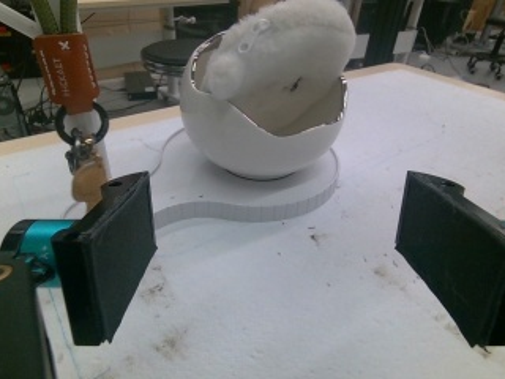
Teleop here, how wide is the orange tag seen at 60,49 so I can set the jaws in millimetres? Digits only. 25
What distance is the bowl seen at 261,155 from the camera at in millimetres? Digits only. 249
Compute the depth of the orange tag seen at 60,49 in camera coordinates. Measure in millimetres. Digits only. 171
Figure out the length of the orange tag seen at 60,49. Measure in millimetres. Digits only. 41
